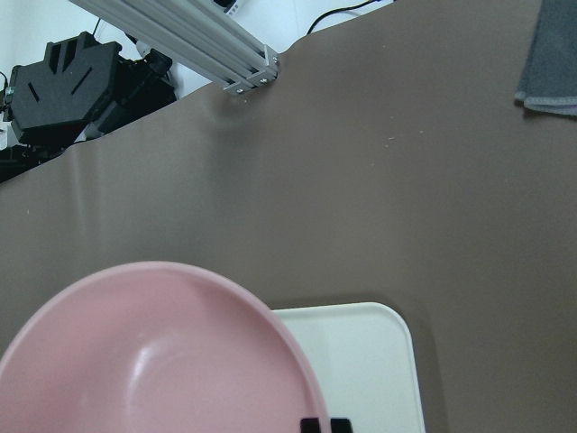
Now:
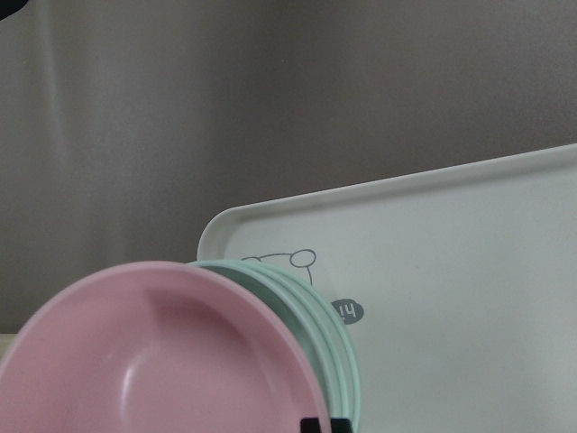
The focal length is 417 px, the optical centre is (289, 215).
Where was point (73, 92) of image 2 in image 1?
[93, 222]
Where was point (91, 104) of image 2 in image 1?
[104, 232]
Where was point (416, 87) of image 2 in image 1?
[275, 251]
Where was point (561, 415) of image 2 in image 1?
out of view
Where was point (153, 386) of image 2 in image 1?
out of view
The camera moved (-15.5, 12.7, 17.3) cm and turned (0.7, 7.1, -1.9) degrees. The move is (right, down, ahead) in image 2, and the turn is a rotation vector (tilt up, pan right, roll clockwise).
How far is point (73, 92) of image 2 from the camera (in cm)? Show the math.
Match in image 1: (93, 222)
Lens distortion: small
Without the rotation = (93, 222) rotated by (-0.7, -7.1, 1.9) degrees = (25, 220)
Parallax in y = 220 − 92 = 128 px
Pixels from centre = 220 − 215 = 5 px
Depth = (focal length × move down − pixels from centre × move ahead) / parallax = (417 × 12.7 − 5 × 17.3) / 128 = (5295.9 − 86.5) / 128 = 5209.4 / 128 = 40.7 cm
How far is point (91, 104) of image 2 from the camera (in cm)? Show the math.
Match in image 1: (104, 232)
Lens distortion: small
Without the rotation = (104, 232) rotated by (-0.7, -7.1, 1.9) degrees = (37, 231)
Parallax in y = 231 − 104 = 127 px
Pixels from centre = 231 − 215 = 16 px
Depth = (focal length × move down − pixels from centre × move ahead) / parallax = (417 × 12.7 − 16 × 17.3) / 127 = (5295.9 − 276.8) / 127 = 5019.1 / 127 = 39.5 cm
